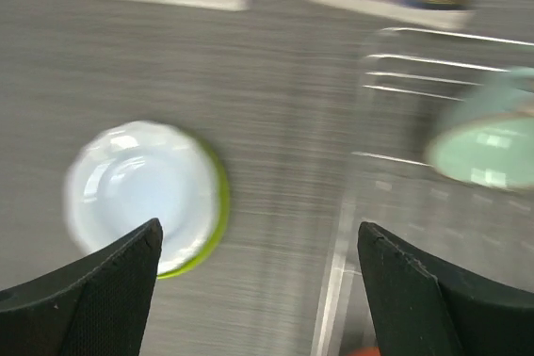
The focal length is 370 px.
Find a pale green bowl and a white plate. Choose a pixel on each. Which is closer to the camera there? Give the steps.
Pale green bowl: at (507, 137), depth ≈ 29.0 cm
White plate: at (144, 170), depth ≈ 36.2 cm
Compare the depths: 29.0 < 36.2
Closer: pale green bowl
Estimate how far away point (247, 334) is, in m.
0.369
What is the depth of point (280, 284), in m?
0.367
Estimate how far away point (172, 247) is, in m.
0.351
